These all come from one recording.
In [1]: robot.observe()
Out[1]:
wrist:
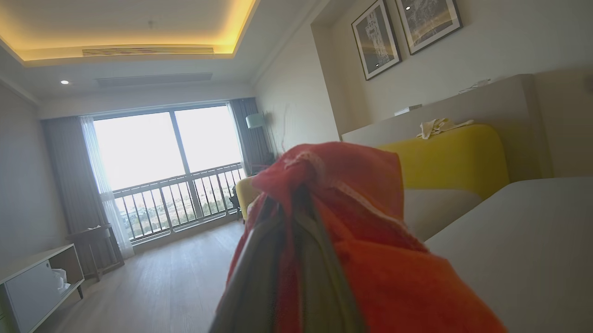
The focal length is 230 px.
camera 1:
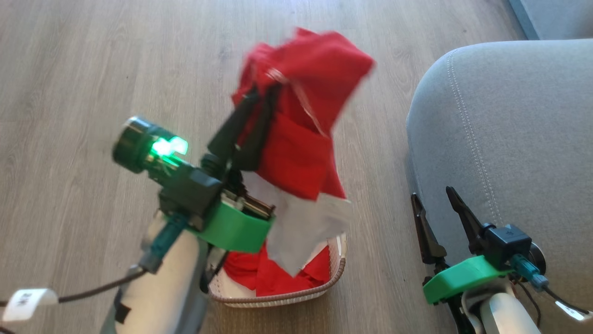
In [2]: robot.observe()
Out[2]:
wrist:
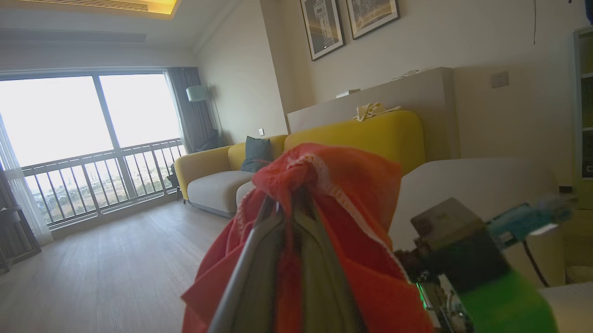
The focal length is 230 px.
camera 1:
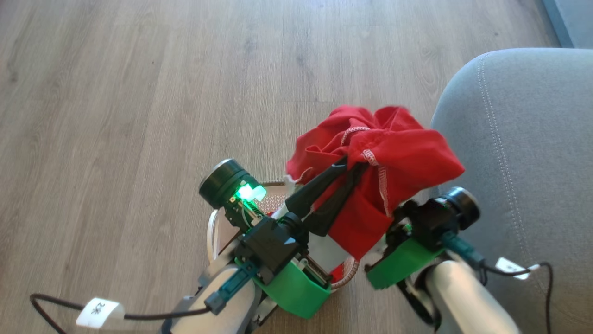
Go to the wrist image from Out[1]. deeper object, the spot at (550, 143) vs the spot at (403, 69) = The spot at (403, 69).
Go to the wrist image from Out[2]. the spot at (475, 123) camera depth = 4.9 feet.
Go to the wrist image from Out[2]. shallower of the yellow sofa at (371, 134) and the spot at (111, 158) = The yellow sofa at (371, 134).
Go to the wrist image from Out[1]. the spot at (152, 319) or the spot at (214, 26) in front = The spot at (152, 319).
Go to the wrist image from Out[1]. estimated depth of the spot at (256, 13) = 8.0 feet.
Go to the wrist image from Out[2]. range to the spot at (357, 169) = 0.3 feet.
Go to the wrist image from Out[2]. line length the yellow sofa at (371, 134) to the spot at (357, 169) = 4.7 feet.
